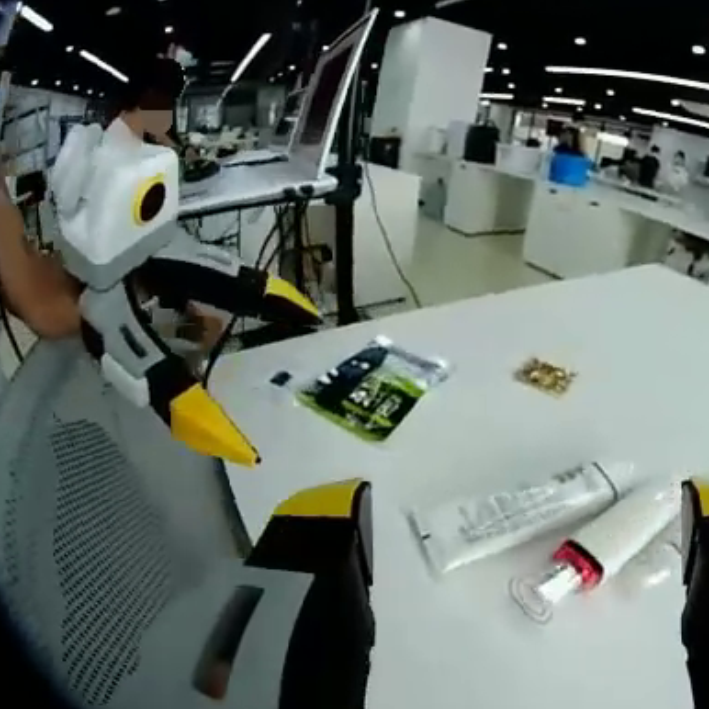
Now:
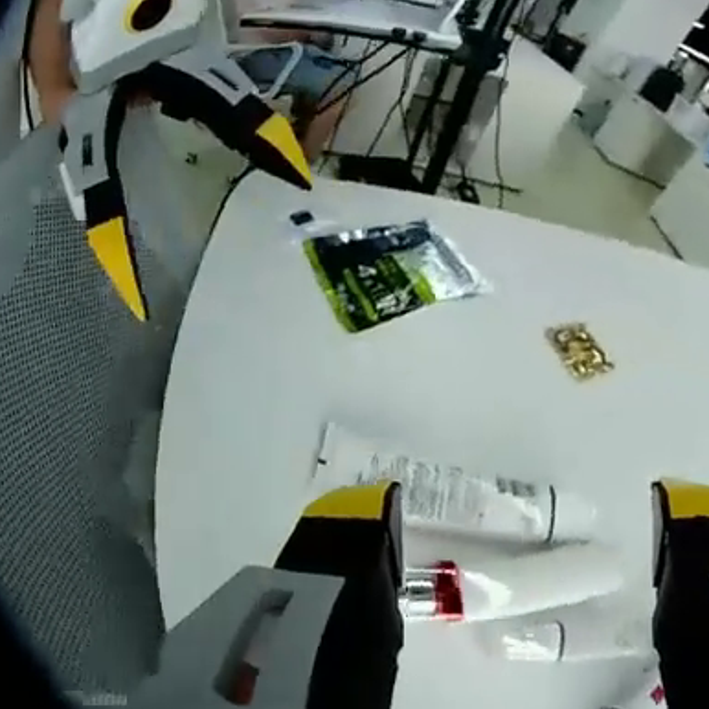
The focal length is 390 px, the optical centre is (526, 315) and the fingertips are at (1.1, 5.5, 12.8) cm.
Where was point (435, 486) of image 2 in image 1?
[520, 505]
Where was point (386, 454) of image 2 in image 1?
[468, 504]
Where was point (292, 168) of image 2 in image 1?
[307, 311]
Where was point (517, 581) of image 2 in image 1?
[614, 530]
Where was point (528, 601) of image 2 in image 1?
[634, 540]
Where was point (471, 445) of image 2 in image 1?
[518, 471]
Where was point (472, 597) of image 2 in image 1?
[601, 557]
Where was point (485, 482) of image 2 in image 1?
[550, 483]
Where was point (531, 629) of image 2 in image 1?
[657, 560]
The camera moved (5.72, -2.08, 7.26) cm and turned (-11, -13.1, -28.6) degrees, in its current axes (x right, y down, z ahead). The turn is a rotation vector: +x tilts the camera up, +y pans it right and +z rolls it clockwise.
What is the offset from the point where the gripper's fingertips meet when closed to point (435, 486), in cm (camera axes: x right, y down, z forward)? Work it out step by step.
In image 1: (520, 505)
Lens distortion: large, but it has little effect on this depth
With the camera's turn undone = (520, 505) rotated by (11, 13.1, 28.6) degrees = (537, 419)
Parallax in x = 537 - 435 = 102 px
Pixels from centre = 537 - 526 = 11 px
Depth = (focal length · move right - pixels from centre · move ahead) / parallax = (390 · 5.72 - 11 · 7.26) / 102 = (2230.8 - 79.86) / 102 = 2150.94 / 102 = 21.1 cm
Right of the camera ≈ -5.4 cm
Down from the camera ≈ 10.2 cm
From the fingertips = (right, down, depth) - fingertips = (-5.4, 10.2, 21.1) - (1.1, 5.5, 12.8) = (-6.5, 4.7, 8.3) cm
Would the fingertips close on that exact spot? no
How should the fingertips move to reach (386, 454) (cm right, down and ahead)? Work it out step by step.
In image 1: (468, 504)
Lens distortion: large, but it has little effect on this depth
With the camera's turn undone = (468, 504) rotated by (11, 13.1, 28.6) degrees = (497, 393)
Parallax in x = 497 - 386 = 111 px
Pixels from centre = 497 - 526 = -29 px
Depth = (focal length · move right - pixels from centre · move ahead) / parallax = (390 · 5.72 - (-29) · 7.26) / 111 = (2230.8 - (-210.54)) / 111 = 2441.34 / 111 = 22.0 cm
Right of the camera ≈ -8.7 cm
Down from the camera ≈ 8.6 cm
From the fingertips = (right, down, depth) - fingertips = (-8.7, 8.6, 22.0) - (1.1, 5.5, 12.8) = (-9.8, 3.1, 9.2) cm
Would the fingertips close on that exact spot? no
